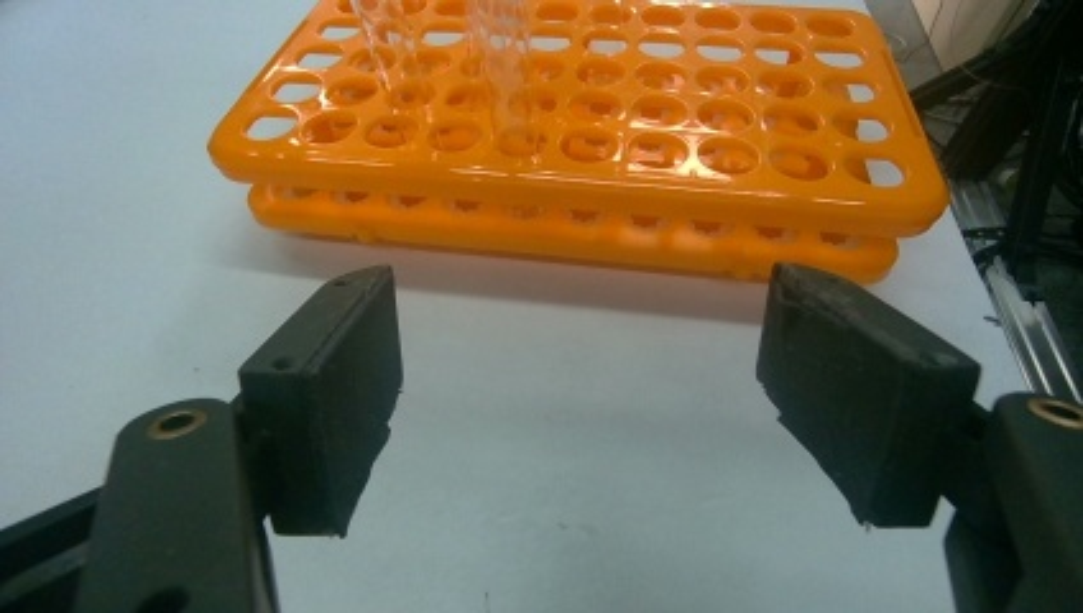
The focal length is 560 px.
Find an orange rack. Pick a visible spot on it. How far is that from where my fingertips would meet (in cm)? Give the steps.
Where the fingertips would meet: at (584, 338), depth ≈ 11.2 cm
Orange rack: at (716, 154), depth ≈ 18.3 cm
Forward = object depth - fingertip depth = 18.3 - 11.2 = 7.1 cm
Right of the fingertips ≈ 4.9 cm
Down from the fingertips ≈ -5.7 cm
Straight-line distance = sqrt(forward^2 + right^2 + down^2) = sqrt(7.1^2 + 4.9^2 + (-5.7)^2) = 10.3 cm
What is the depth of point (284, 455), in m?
0.07
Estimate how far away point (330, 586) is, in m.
0.15
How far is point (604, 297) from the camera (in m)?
0.21
